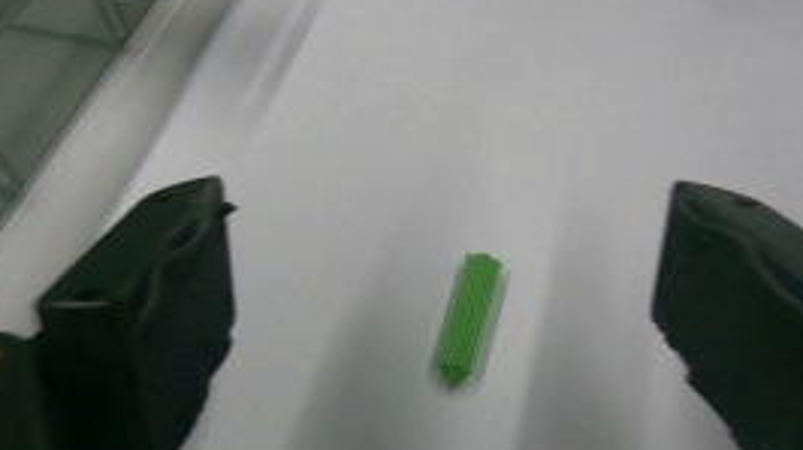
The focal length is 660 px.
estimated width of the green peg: 1.0 centimeters
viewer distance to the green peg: 12.3 centimeters
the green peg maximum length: 2.7 centimeters
